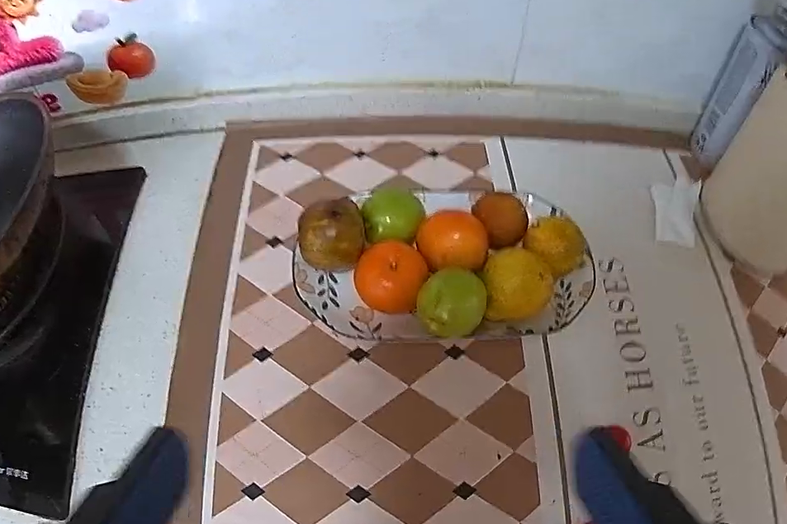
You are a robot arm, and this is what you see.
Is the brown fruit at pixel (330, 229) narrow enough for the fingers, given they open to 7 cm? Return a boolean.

true

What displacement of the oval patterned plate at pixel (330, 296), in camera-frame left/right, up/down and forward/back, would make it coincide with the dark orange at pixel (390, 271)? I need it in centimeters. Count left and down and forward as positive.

-5.1, -2.1, -3.9

